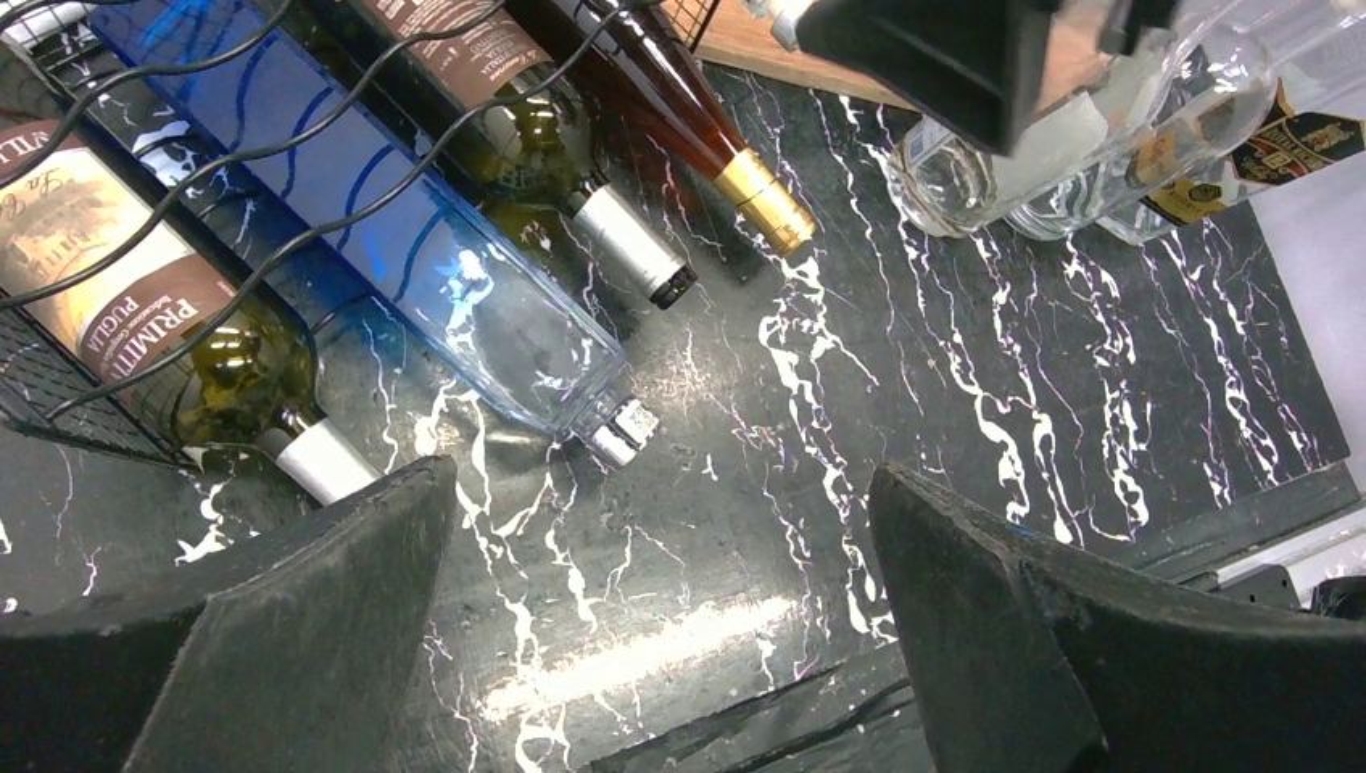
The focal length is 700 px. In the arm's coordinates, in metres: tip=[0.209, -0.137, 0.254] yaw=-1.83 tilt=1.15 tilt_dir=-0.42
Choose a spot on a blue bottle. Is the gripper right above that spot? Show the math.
Blue bottle: at (476, 298)
Where the gripper would land: (514, 533)
Gap right in the image ≈ -0.032 m
Gap up in the image ≈ 0.098 m
Image right, in the arm's axes = (cos(yaw), sin(yaw)) = (cos(-1.83), sin(-1.83)) = (-0.256, -0.967)
Image up, in the arm's axes = (-sin(yaw), cos(yaw)) = (0.967, -0.256)
Move = gap right × image right + gap up × image up = -0.032 × (-0.256, -0.967) + 0.098 × (0.967, -0.256) = (0.103, 0.006) m
Target = tip + move = (0.209, -0.137) + (0.103, 0.006) = (0.312, -0.131) m
Distance to move = √(0.103² + 0.006²) = 0.103 m
Lined up (within 0.02 m)? 0.103 ≥ 0.02, so no
